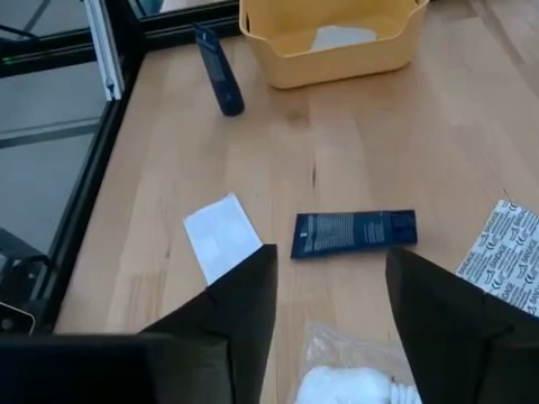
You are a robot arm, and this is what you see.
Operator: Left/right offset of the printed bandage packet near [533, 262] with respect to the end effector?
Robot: Close to 6.5 inches right.
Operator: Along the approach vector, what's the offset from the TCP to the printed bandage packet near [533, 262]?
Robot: 5.7 inches.
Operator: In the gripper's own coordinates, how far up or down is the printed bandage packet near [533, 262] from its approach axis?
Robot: Move 3.3 inches down.
